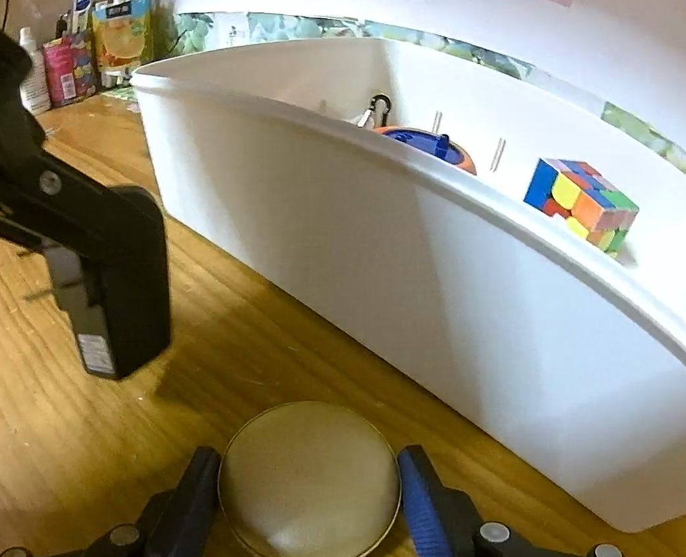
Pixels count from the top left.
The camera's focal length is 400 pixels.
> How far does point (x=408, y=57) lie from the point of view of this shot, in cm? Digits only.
30.9
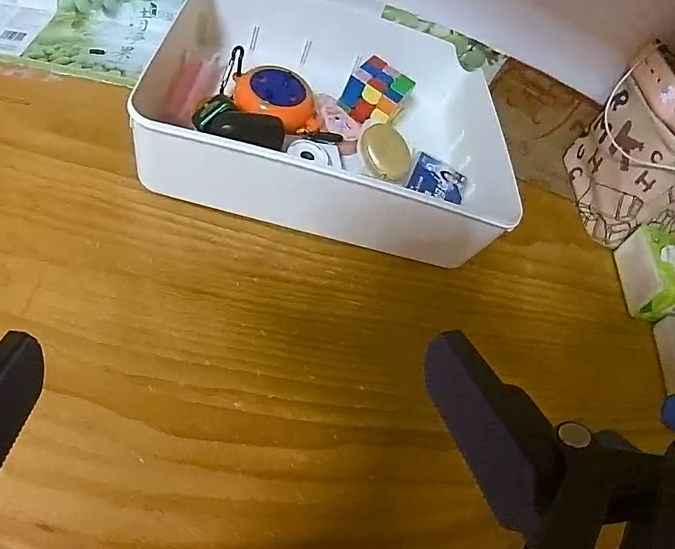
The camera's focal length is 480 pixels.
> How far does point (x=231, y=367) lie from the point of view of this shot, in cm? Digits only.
31.3
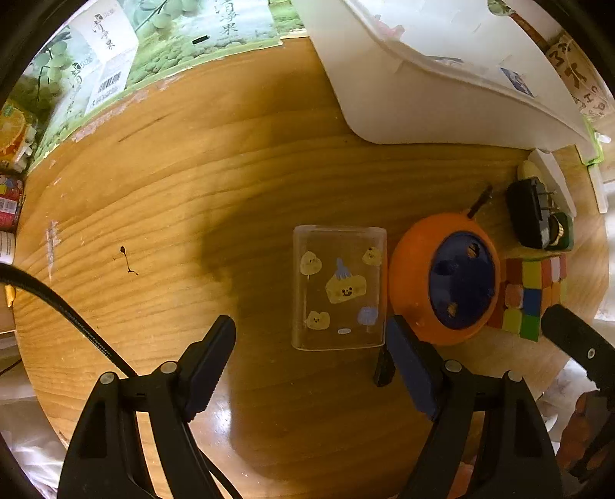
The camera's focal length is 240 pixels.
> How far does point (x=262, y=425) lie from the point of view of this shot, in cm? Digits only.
12.8
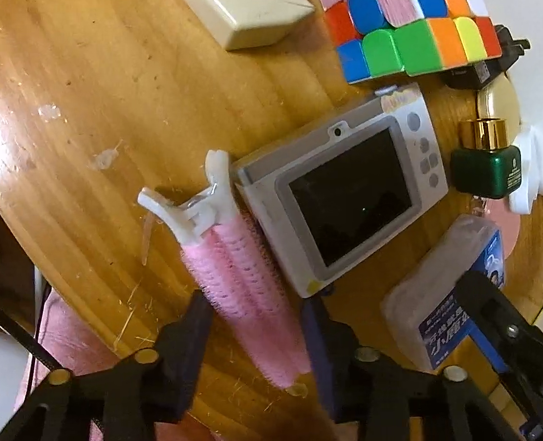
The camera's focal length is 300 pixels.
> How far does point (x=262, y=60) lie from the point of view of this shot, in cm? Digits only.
10.9
